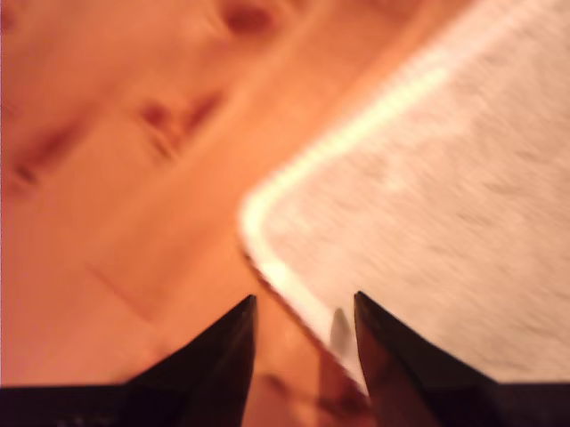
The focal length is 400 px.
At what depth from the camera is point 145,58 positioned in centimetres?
21.7

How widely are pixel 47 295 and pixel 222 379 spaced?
142mm

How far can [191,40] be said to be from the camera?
21.7 cm

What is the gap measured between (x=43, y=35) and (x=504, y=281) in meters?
0.270

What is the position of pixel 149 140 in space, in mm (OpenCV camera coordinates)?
(-74, -42, 206)

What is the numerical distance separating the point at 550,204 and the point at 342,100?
0.105m

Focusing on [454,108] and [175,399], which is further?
[454,108]

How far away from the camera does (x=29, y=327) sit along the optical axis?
190mm

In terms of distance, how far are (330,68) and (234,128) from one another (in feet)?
0.189

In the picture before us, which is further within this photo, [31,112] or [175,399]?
[31,112]

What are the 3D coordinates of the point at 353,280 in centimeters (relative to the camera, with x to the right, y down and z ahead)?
(2.6, 2.6, 18.0)

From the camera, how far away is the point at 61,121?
213mm

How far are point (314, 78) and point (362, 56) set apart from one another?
0.027 m

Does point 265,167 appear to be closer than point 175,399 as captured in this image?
No

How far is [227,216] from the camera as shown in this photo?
193mm

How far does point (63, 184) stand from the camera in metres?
0.205

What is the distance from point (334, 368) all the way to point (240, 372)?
0.076 meters

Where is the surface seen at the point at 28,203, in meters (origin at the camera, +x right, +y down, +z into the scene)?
(-0.134, -0.009, 0.204)

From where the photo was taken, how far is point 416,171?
0.187 meters

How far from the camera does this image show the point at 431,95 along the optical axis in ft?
0.638

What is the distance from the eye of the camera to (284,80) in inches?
8.12
